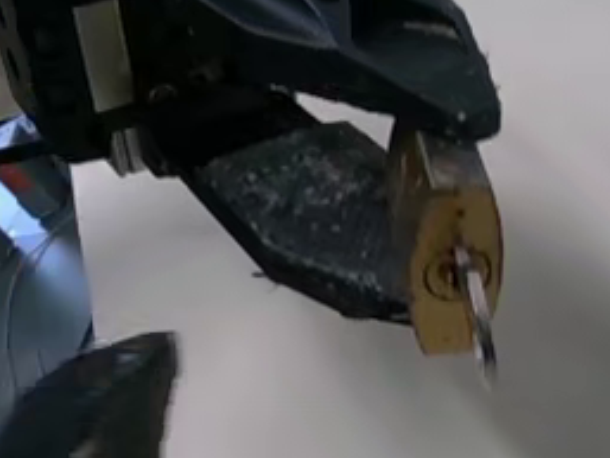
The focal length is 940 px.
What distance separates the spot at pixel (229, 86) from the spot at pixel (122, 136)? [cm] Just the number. 2.3
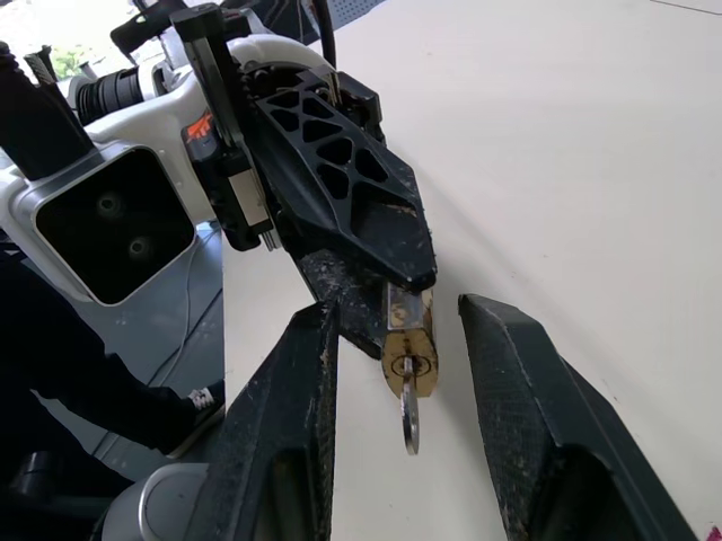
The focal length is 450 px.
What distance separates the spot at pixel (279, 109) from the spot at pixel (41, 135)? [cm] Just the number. 6.9
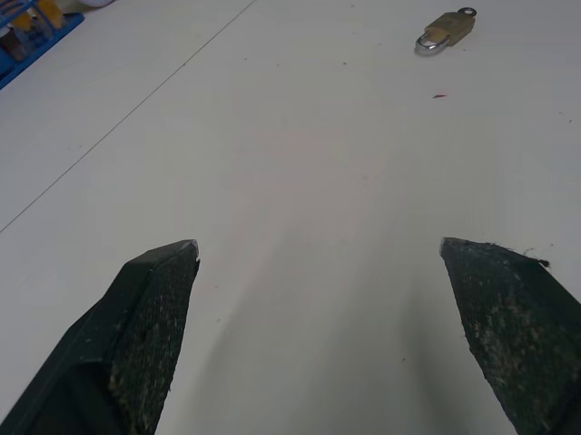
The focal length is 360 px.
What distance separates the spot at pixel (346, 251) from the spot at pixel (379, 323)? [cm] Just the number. 3.7
